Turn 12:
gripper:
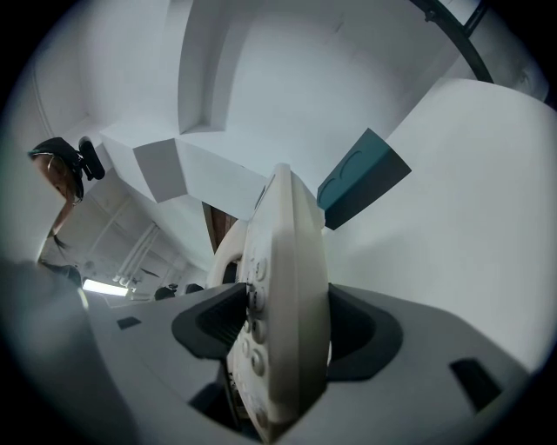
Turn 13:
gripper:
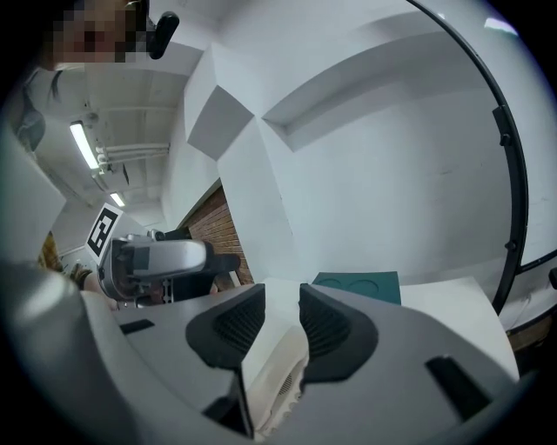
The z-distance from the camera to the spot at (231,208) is 688mm.
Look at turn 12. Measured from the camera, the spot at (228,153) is 483mm away.
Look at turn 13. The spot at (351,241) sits 521mm from the camera.
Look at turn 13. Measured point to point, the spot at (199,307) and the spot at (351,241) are 582mm apart.
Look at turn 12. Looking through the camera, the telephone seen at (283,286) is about 68mm away.
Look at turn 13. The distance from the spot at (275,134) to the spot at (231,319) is 638mm.
